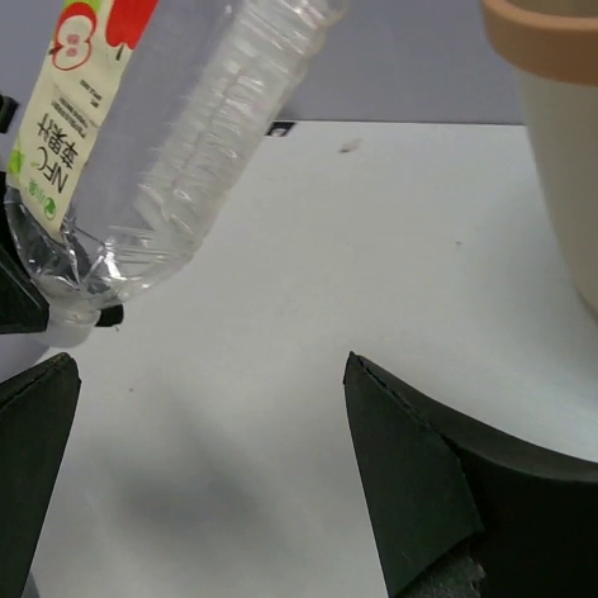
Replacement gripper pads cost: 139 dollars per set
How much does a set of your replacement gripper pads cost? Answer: 139 dollars per set
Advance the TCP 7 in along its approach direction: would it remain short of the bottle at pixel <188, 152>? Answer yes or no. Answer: no
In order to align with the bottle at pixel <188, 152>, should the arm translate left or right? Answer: In this image, the bottle at pixel <188, 152> sits on the gripper's left.
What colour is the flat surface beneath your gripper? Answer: The surface is white.
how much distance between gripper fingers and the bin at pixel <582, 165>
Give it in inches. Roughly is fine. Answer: The gap between the jaw tips and the bin at pixel <582, 165> is about 9 in.
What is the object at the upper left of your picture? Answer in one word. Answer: Bottle
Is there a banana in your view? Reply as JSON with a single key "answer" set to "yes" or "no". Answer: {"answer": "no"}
